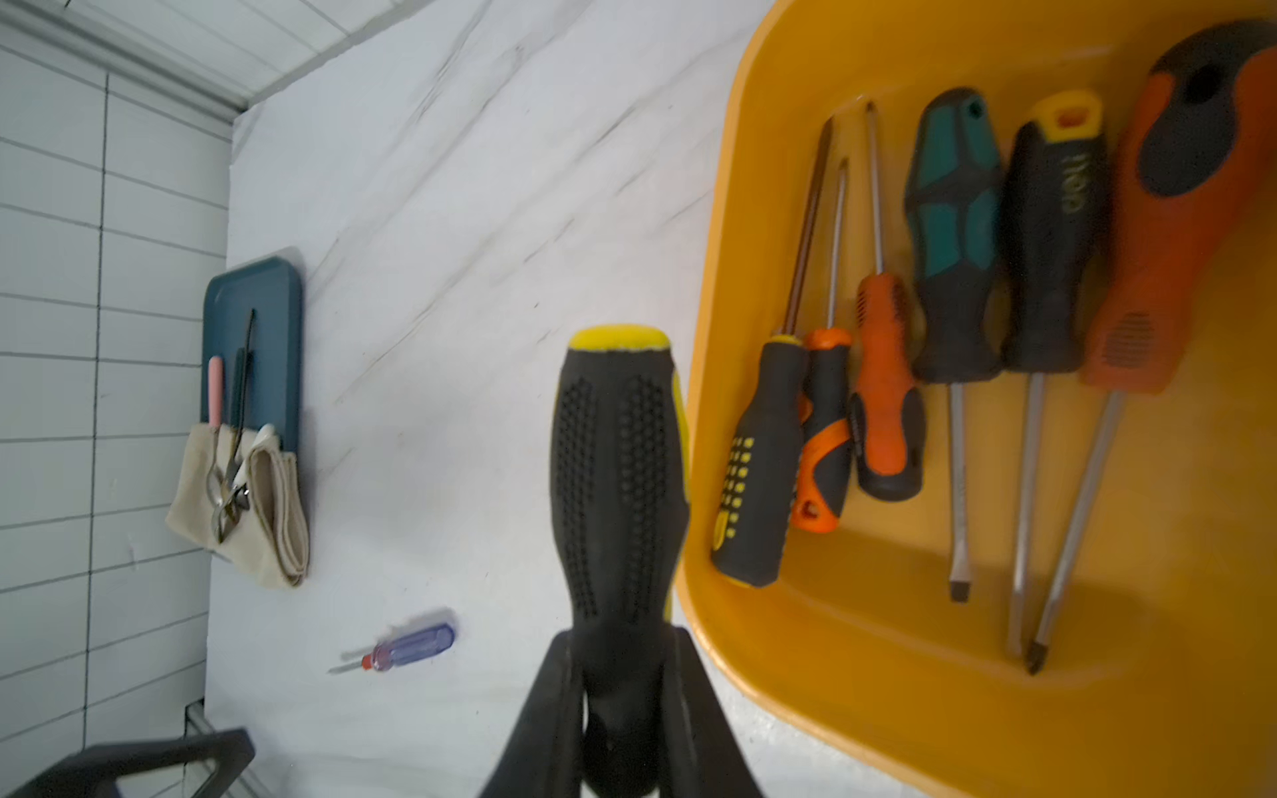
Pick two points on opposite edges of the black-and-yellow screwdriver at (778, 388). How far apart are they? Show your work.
True span ≈ 18.9 cm
Edges: (740, 581), (832, 126)
Apparent span = √((832 − 740)² + (581 − 126)²) = 464 px
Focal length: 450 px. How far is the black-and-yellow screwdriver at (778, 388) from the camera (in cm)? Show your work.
Depth = focal length × true span ÷ apparent span = 450 × 18.9 ÷ 464 = 18.3 cm
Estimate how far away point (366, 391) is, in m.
0.392
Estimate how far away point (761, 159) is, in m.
0.179
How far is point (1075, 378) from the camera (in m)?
0.159
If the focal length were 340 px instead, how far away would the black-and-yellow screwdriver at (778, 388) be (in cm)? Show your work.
Depth = focal length × true span ÷ apparent span = 340 × 18.9 ÷ 464 = 13.8 cm
